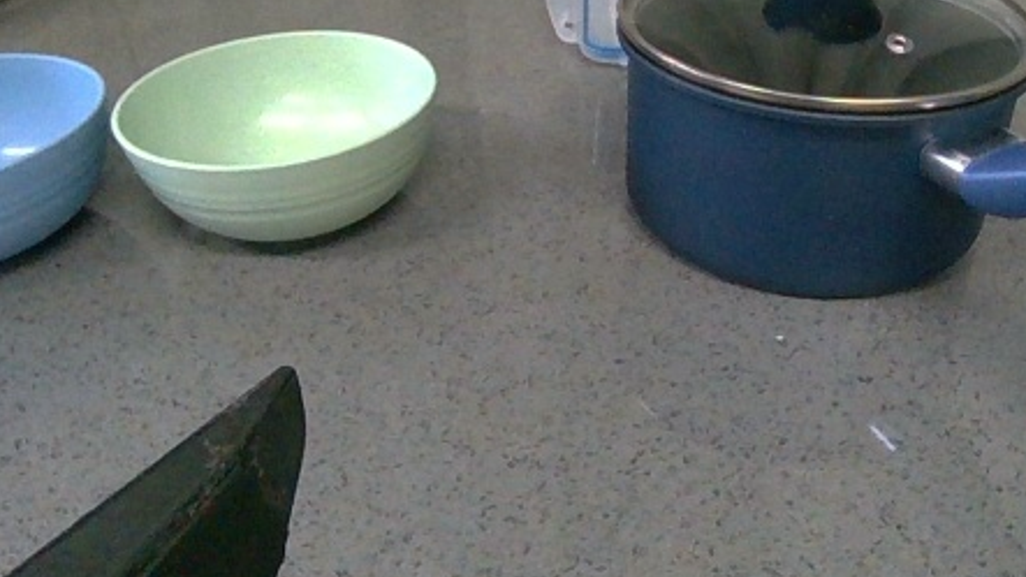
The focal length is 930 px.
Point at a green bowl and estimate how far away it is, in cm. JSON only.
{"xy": [276, 135], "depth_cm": 45.4}
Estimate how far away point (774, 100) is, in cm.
32.2
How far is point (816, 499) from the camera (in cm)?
28.2
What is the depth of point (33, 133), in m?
0.436
